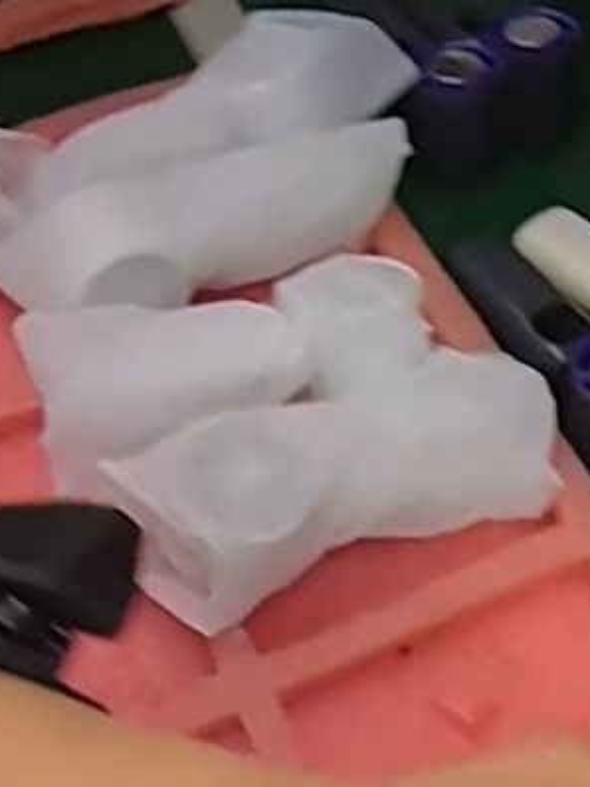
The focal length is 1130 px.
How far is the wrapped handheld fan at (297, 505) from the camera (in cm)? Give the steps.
Edges: (141, 551), (552, 401)
Actual span ≈ 17.4 cm
Span in the image = sqrt((552 - 141)^2 + (551 - 401)^2) = 438 px
Distance from the camera = focal length * actual span / span in the image = 1130 * 17.4 / 438 = 44.9 cm
